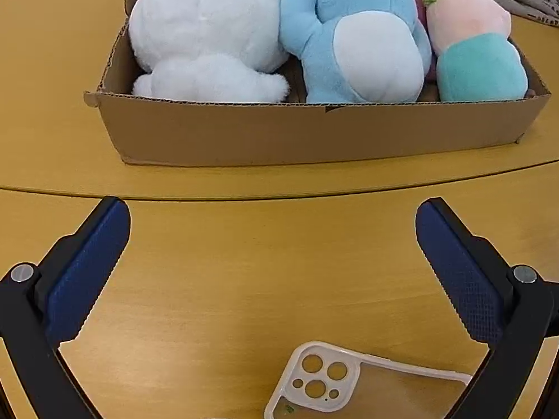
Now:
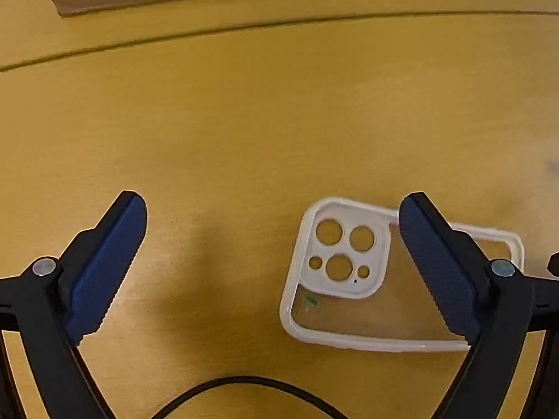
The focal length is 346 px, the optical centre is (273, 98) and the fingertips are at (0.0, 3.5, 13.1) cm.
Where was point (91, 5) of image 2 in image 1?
[149, 161]
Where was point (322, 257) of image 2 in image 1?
[303, 380]
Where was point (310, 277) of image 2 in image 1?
[292, 392]
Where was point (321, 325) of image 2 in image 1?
out of view
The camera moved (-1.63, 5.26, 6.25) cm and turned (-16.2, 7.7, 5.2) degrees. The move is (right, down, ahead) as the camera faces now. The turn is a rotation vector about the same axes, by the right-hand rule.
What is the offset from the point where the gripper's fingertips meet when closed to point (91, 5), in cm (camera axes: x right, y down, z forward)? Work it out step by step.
In image 1: (149, 161)
Lens distortion: too large to triangulate
Depth ≈ 21.6 cm
Right of the camera ≈ -13.0 cm
Down from the camera ≈ -6.6 cm
Offset = (right, down, depth) - fingertips = (-13.0, -6.6, 21.6) - (0.0, 3.5, 13.1) = (-13.0, -10.1, 8.5) cm
Between the fingers? no
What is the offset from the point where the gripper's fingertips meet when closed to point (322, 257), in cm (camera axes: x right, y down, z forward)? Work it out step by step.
In image 1: (303, 380)
Lens distortion: too large to triangulate
Depth ≈ 16.4 cm
Right of the camera ≈ 2.5 cm
Down from the camera ≈ 8.2 cm
Offset = (right, down, depth) - fingertips = (2.5, 8.2, 16.4) - (0.0, 3.5, 13.1) = (2.5, 4.7, 3.3) cm
Between the fingers? no
